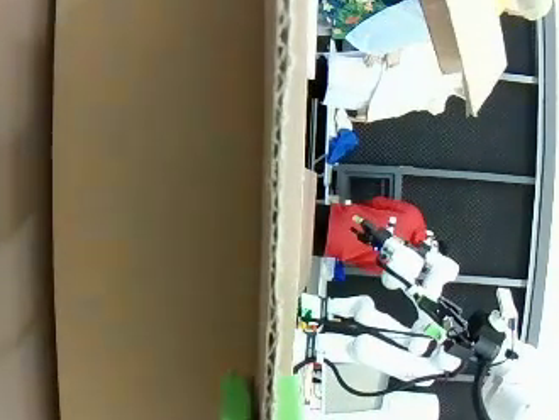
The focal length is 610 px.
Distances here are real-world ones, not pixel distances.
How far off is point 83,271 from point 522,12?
2275 millimetres

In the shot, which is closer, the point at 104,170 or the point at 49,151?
the point at 104,170

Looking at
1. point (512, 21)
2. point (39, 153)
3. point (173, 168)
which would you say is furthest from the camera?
point (512, 21)

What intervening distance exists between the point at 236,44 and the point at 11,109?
98 mm

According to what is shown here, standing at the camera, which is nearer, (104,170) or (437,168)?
(104,170)

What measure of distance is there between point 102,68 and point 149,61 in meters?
0.021

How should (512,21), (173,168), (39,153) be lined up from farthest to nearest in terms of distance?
(512,21), (39,153), (173,168)

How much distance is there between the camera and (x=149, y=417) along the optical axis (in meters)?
0.234

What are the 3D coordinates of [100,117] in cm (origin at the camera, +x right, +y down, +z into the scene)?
(-6.8, -3.6, 22.7)

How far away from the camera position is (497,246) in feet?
15.439

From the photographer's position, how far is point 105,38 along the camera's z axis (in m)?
0.229

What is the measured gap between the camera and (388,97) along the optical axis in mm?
3311

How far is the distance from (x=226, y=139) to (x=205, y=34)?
0.040 m

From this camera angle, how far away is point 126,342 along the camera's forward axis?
0.233 meters

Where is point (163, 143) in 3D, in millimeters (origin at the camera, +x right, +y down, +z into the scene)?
(-42, -25, 223)

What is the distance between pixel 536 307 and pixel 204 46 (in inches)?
194.89

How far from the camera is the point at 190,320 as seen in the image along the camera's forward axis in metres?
0.227

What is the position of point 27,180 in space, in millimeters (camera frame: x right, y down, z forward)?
(-108, -14, 250)

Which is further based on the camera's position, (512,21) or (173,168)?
(512,21)

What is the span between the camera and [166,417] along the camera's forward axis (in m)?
0.233

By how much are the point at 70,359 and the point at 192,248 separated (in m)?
0.076

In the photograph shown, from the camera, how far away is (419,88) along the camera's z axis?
3278 millimetres

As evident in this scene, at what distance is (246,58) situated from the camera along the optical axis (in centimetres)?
21.5
